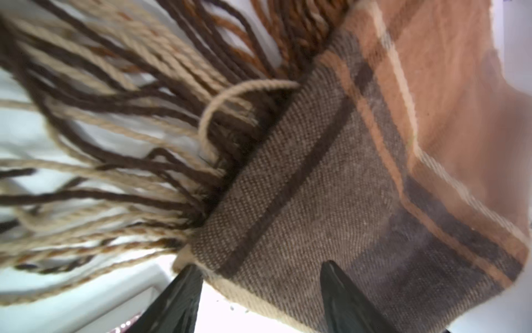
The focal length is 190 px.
Input: How far vertically does the twisted yarn fringe near (114, 121) sit from the gripper's forward line, in the gripper's own frame?
Output: 2.6 inches up.
Input: How far across, left or right, is the twisted yarn fringe near (114, 121) from the jaws?
Output: 2.6 inches to the left.
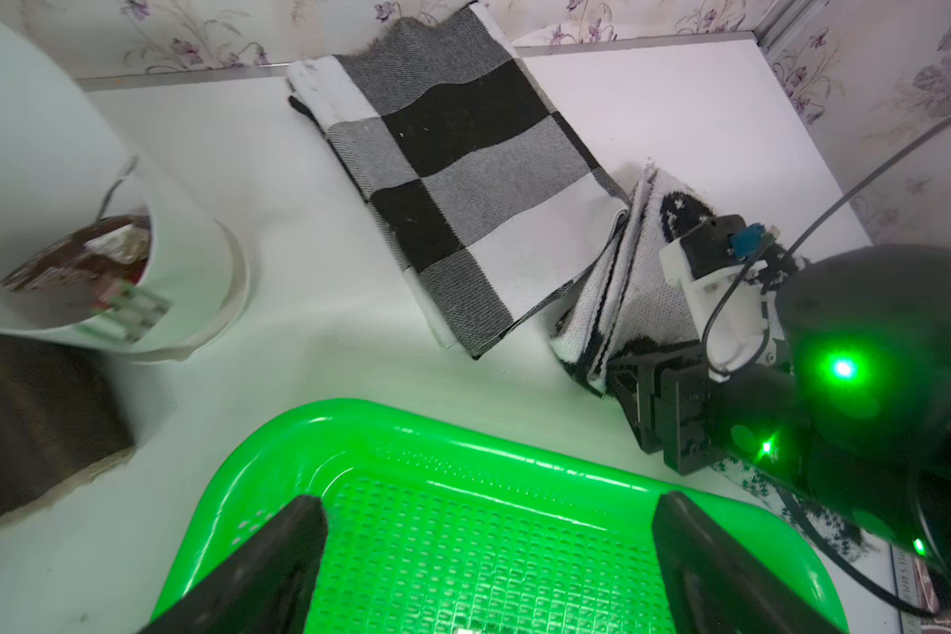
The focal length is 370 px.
Input: How far vertically does the white tub near (61, 179) sit from the gripper's forward line, in the gripper's own frame?
Output: 2.2 inches up.
Input: How far across, left or right, is the white tub near (61, 179) from the jaws?
Output: 9.3 inches to the left.
